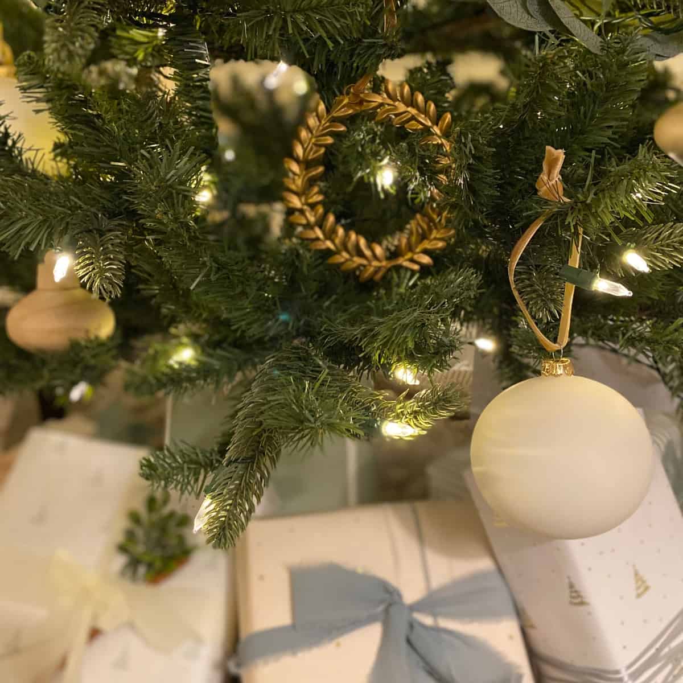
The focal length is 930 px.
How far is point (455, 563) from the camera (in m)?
0.584
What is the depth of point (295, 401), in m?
0.394
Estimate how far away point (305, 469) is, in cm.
65.0
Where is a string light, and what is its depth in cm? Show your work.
Pixel: (593, 281)
Edges: (560, 270), (632, 294)
Apparent span = √((632 - 560)² + (294 - 270)²) = 76 px
Actual span ≈ 3.3 cm
Distance from the camera = focal length · actual span / apparent span = 930 · 3.3 / 76 = 40.4 cm
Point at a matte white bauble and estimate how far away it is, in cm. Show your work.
Pixel: (563, 457)
Edges: (472, 440), (651, 473)
Apparent span = √((651 - 472)² + (473 - 440)²) = 182 px
Actual span ≈ 8.0 cm
Distance from the camera = focal length · actual span / apparent span = 930 · 8.0 / 182 = 40.9 cm
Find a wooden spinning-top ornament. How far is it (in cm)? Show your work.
Pixel: (58, 310)
Edges: (4, 324), (103, 301)
Apparent span = √((103 - 4)² + (324 - 301)²) = 102 px
Actual span ≈ 5.7 cm
Distance from the camera = focal length · actual span / apparent span = 930 · 5.7 / 102 = 52.0 cm
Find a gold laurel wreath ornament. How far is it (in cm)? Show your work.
Pixel: (313, 169)
Edges: (362, 280), (370, 75)
Apparent span = √((370 - 362)² + (280 - 75)²) = 205 px
Actual span ≈ 11.0 cm
Distance from the camera = focal length · actual span / apparent span = 930 · 11.0 / 205 = 49.9 cm
